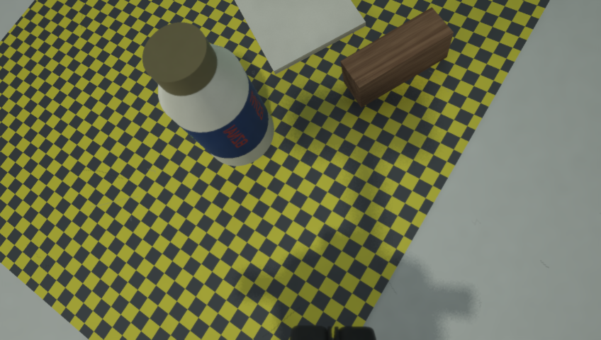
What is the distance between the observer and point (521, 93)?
25.3cm

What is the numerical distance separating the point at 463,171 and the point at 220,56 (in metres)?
0.147

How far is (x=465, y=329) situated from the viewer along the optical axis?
221 millimetres

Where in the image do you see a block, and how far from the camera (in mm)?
(397,57), 244 mm

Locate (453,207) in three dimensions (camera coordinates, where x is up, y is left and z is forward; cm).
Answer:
(-2.1, -8.5, 24.0)

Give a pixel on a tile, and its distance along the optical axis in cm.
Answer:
(298, 27), 28.8 cm

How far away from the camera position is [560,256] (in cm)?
22.3

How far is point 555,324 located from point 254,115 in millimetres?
186

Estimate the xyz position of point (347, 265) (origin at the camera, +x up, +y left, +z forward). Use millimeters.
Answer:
(-53, -26, 240)

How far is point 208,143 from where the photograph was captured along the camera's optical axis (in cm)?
23.3

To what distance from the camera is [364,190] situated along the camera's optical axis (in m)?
0.251

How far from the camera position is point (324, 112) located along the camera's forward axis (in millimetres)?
270

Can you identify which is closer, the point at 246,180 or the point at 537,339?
the point at 537,339

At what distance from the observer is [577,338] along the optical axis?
0.692 ft

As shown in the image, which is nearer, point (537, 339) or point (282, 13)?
point (537, 339)

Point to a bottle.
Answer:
[208, 94]

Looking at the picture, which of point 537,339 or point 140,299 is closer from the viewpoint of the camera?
point 537,339

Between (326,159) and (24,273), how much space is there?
0.671 ft

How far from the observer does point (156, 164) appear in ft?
0.920

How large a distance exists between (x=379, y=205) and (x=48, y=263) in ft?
0.688
